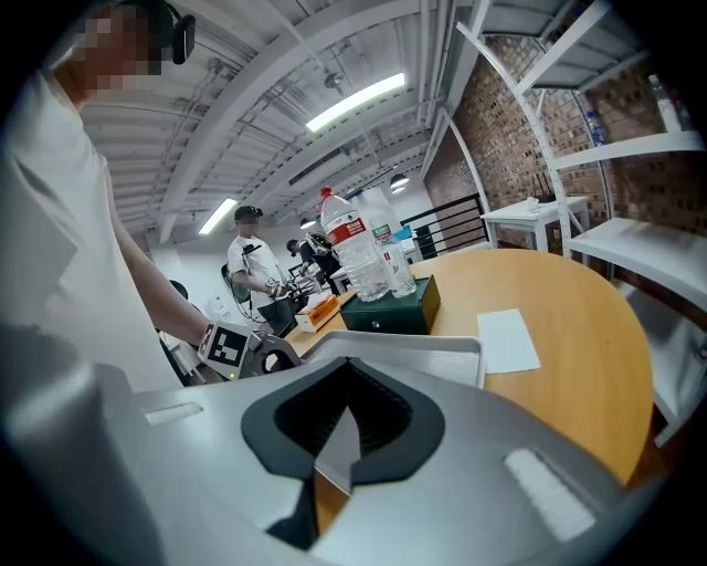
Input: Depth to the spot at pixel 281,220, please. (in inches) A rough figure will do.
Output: 187 inches
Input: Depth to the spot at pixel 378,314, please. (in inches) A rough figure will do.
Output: 15 inches
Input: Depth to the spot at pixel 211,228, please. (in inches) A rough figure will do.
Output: 106 inches
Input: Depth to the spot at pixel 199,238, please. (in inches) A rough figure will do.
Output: 118 inches
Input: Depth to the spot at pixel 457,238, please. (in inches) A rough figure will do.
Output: 127 inches
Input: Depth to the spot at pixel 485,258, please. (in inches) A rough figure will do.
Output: 21 inches
